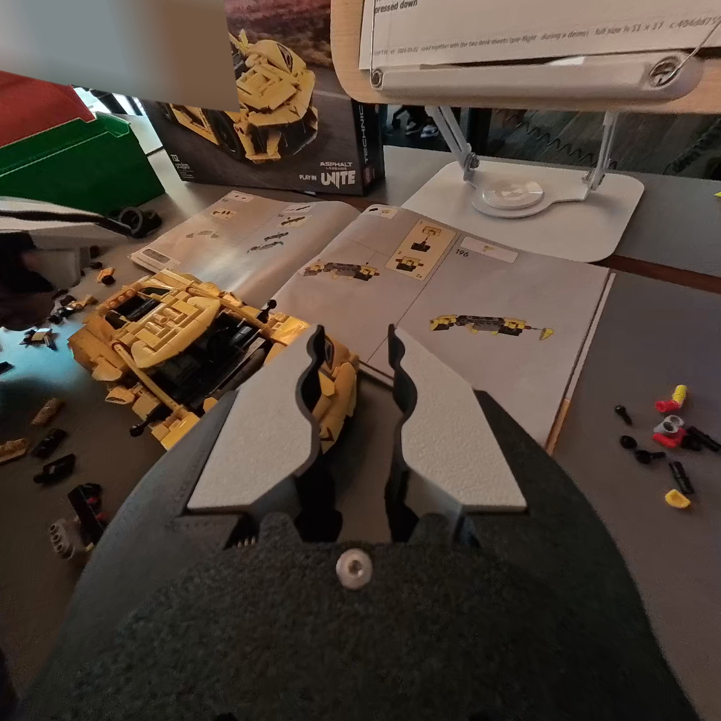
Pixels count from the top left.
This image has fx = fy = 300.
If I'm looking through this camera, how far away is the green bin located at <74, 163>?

17.5 inches.

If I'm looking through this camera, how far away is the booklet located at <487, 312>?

10.1 inches.

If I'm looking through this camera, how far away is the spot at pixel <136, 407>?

8.3 inches.

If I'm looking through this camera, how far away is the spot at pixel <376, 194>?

16.2 inches.

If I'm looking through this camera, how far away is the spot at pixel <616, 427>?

7.4 inches.

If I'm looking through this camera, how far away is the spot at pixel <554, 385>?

8.2 inches.

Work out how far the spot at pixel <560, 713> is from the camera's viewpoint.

1.4 inches.

